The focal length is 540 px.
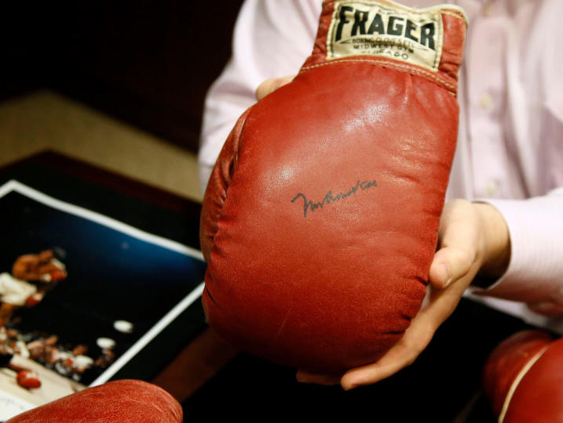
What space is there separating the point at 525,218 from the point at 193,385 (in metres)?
0.38

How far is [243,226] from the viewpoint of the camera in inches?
16.1

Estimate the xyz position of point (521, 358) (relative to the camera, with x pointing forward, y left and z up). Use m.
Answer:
(0.50, -0.23, -0.14)

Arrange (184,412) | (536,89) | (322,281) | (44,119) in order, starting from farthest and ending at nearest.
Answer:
(44,119), (536,89), (184,412), (322,281)

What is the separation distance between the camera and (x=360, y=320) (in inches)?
15.6

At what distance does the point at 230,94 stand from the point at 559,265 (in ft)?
1.56

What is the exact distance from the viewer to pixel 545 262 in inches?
21.7

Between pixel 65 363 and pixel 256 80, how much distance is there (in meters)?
0.43

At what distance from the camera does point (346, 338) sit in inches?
15.8

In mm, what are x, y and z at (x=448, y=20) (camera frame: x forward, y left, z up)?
(456, -142, 163)

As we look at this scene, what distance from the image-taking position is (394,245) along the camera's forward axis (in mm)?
400

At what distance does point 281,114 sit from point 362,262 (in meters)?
0.14

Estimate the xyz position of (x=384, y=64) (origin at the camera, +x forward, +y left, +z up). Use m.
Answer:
(0.45, -0.09, 0.12)

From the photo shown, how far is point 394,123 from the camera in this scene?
420 millimetres

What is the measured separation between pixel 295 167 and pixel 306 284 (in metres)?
0.09

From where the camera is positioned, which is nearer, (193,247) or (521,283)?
(521,283)

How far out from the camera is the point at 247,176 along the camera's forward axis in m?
0.42

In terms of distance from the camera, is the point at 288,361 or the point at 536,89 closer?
the point at 288,361

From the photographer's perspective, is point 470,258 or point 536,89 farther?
point 536,89

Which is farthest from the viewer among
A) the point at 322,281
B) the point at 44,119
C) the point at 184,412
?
the point at 44,119

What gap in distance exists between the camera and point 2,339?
0.56 metres

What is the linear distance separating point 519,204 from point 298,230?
0.30 m

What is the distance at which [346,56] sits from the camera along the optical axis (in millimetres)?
465
